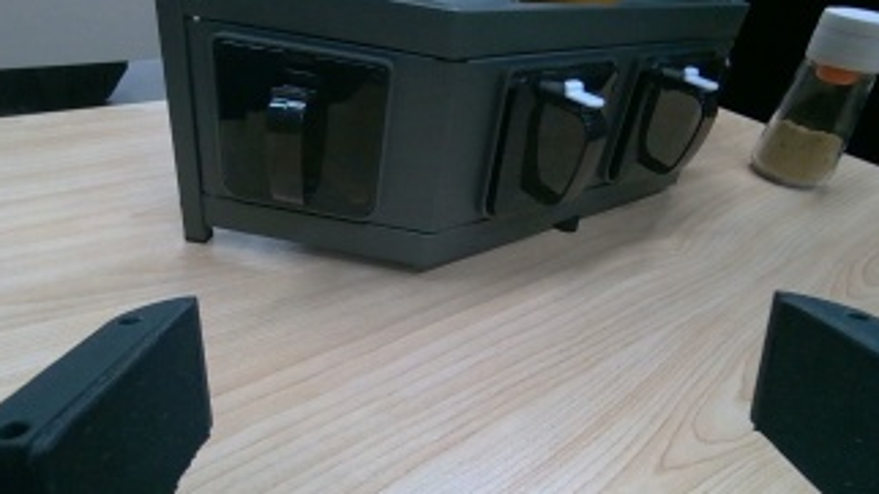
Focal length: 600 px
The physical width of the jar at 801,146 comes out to 6.2cm.
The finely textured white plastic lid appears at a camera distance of 50.2cm.
